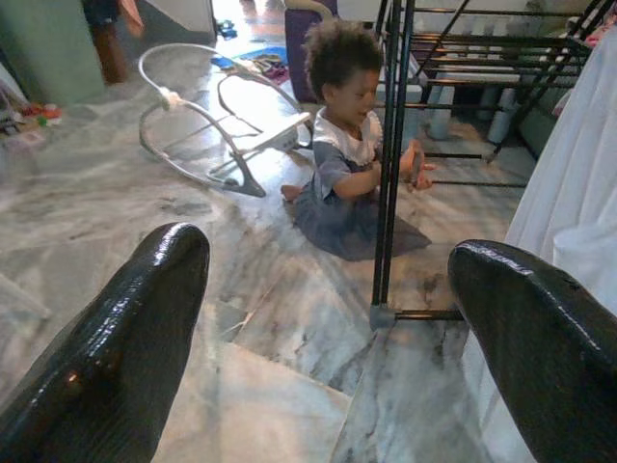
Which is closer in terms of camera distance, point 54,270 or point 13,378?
point 13,378

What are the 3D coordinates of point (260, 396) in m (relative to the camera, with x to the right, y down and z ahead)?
(-0.107, 0.352, 0.824)

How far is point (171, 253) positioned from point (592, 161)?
0.472 m

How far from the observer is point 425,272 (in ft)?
3.587

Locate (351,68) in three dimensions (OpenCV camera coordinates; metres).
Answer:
(0.089, -0.363, 0.869)

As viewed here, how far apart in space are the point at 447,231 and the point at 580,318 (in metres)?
1.223

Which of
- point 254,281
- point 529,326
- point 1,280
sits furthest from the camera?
point 254,281

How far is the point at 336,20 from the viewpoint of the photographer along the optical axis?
89.1 cm

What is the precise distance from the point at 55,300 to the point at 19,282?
139mm

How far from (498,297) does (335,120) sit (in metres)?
0.951

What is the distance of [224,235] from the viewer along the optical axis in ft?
3.913

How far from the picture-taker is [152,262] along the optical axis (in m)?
0.076

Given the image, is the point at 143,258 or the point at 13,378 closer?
the point at 143,258

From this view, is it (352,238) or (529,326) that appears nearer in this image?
(529,326)

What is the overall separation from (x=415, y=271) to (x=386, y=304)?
21.9cm

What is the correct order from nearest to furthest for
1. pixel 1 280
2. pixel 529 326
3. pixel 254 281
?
pixel 529 326 → pixel 1 280 → pixel 254 281

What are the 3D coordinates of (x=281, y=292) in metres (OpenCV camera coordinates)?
(-0.078, 0.164, 1.031)

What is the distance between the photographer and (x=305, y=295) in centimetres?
102.4

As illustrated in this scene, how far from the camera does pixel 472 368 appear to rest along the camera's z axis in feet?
2.849

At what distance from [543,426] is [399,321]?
93.8 cm

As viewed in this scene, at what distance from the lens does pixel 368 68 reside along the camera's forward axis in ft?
2.863

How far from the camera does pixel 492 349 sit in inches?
3.26

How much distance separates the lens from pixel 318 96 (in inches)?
38.13
